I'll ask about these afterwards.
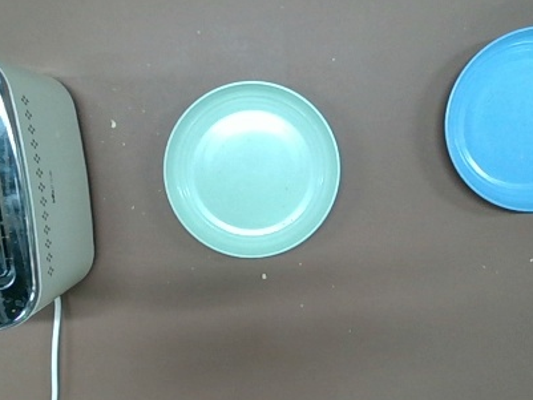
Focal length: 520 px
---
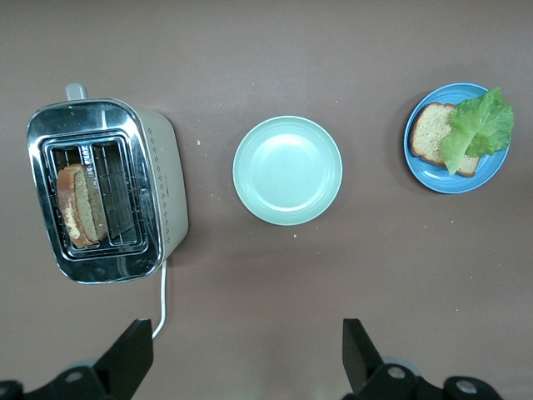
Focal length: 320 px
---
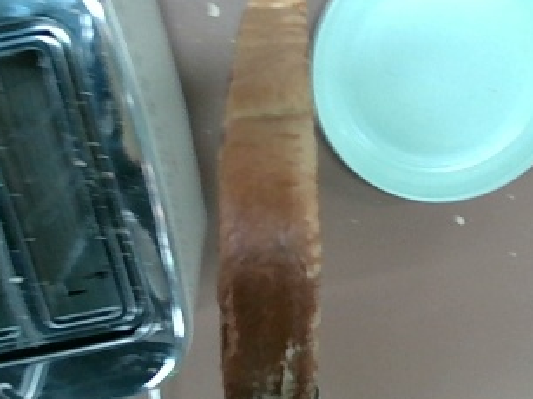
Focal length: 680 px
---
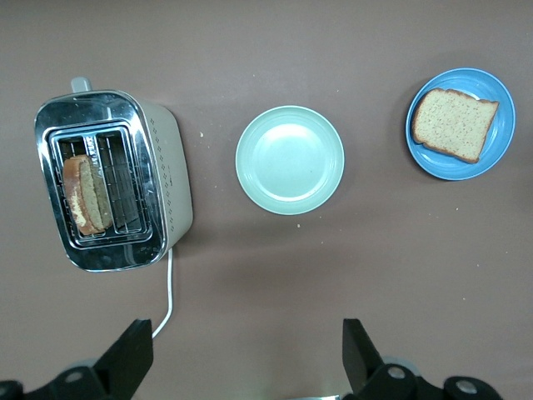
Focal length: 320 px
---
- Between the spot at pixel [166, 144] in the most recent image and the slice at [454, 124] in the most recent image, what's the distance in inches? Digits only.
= 19.9
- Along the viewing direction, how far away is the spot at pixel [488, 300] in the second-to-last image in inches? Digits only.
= 22.4
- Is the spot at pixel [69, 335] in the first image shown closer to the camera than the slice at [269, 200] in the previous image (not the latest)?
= Nope
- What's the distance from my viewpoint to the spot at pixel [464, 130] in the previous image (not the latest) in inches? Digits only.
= 20.0
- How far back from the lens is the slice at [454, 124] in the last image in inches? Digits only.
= 22.8
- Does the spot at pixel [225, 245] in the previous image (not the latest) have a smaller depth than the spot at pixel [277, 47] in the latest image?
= Yep
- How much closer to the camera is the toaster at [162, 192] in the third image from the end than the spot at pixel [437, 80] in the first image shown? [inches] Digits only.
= 5.4
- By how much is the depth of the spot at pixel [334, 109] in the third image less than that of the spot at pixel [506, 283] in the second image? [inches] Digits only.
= 6.7
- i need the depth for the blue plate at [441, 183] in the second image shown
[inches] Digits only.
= 24.0
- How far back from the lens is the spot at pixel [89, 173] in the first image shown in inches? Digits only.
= 23.8
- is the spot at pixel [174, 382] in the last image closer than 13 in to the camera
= Nope
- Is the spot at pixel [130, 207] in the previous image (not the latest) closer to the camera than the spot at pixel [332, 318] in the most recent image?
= Yep
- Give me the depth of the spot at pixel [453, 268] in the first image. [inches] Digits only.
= 24.5
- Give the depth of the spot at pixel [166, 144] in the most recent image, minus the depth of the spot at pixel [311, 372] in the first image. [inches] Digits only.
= -5.3
